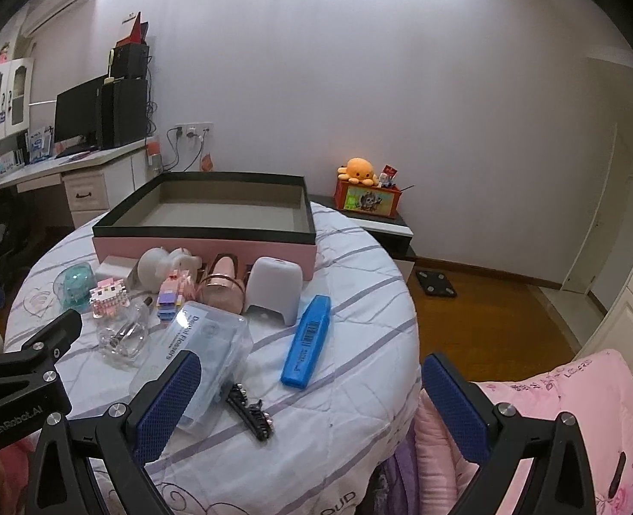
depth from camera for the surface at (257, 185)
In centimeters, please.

47.0 centimeters

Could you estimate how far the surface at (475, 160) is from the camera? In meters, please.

1.433 meters

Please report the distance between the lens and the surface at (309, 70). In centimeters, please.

116.0 centimeters

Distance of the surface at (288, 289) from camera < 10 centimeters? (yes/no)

no

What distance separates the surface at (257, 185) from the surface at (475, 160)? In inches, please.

62.5 inches

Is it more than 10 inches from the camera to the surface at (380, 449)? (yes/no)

no

